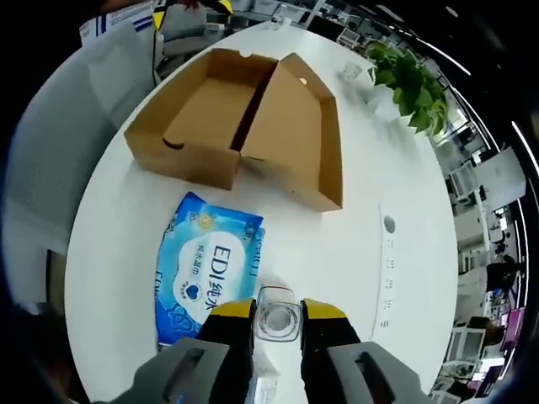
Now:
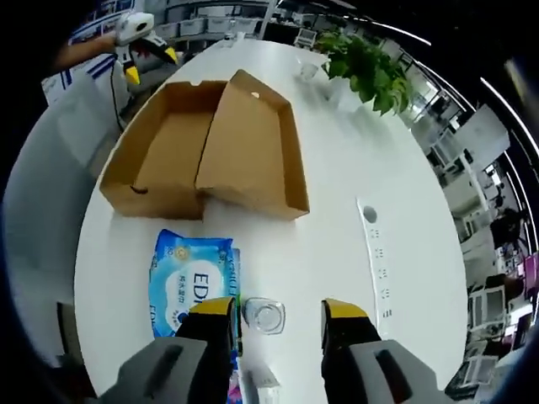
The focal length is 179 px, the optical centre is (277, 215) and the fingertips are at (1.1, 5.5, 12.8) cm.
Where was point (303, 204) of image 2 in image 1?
[338, 198]
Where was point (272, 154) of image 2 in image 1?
[312, 142]
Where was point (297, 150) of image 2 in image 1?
[338, 144]
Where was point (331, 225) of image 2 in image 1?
[354, 226]
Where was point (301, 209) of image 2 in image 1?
[336, 202]
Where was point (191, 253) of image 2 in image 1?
[216, 223]
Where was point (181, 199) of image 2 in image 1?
[218, 164]
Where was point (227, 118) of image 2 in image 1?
[276, 95]
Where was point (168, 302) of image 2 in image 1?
[179, 271]
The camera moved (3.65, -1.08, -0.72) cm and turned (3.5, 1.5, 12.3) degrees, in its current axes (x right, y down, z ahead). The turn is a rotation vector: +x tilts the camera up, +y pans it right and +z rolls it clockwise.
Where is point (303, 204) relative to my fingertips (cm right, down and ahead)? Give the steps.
In image 1: (338, 198)
Lens distortion: small
Without the rotation = (338, 198) rotated by (-3.5, -1.5, -12.3) degrees = (329, 197)
Disparity in x = 329 - 303 = 26 px
Pixels from centre = 329 - 277 = 52 px
Depth = (focal length * move right - pixels from centre * move ahead) / disparity = (179 * 3.65 - 52 * (-0.72)) / 26 = (653.35 - (-37.44)) / 26 = 690.79 / 26 = 26.6 cm
Right of the camera: about 3.9 cm
Down from the camera: about -1.8 cm
Offset = (right, down, depth) - fingertips = (3.9, -1.8, 26.6) - (1.1, 5.5, 12.8) = (2.8, -7.3, 13.8) cm
Between the fingers? no
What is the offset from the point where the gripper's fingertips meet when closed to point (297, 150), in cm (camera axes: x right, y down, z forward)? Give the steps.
In image 1: (338, 144)
Lens distortion: too large to triangulate
Depth by eye: about 31.0 cm
Right of the camera: about 3.7 cm
Down from the camera: about -12.1 cm
Offset = (right, down, depth) - fingertips = (3.7, -12.1, 31.0) - (1.1, 5.5, 12.8) = (2.6, -17.6, 18.2) cm
Between the fingers? no
